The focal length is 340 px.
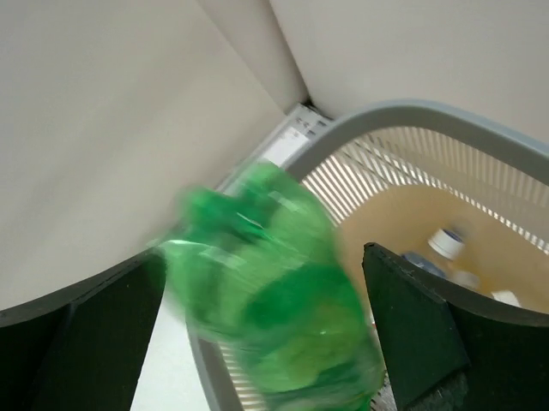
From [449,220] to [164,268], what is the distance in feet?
0.957

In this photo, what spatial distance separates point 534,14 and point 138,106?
1.899ft

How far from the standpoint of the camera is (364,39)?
0.461 metres

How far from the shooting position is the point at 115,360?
102 millimetres

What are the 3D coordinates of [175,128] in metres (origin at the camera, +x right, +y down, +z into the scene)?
(-0.202, -0.161, 0.678)

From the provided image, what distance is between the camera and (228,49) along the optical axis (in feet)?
2.120

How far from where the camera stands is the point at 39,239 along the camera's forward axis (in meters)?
0.659

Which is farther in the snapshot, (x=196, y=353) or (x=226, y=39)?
(x=226, y=39)

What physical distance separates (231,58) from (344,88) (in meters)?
0.229

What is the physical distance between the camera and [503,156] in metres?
0.215

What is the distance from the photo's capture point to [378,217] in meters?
0.352

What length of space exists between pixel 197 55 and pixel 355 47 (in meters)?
0.295

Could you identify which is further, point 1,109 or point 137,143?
point 137,143

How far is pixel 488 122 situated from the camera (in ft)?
0.706

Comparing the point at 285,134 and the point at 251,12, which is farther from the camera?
the point at 285,134

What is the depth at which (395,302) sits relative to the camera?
108 millimetres

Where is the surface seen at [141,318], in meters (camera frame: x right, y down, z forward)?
(-0.048, 0.040, 0.122)

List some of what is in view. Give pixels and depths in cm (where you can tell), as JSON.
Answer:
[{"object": "green bottle", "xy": [274, 325]}, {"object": "bin", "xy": [403, 205], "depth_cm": 34.3}]
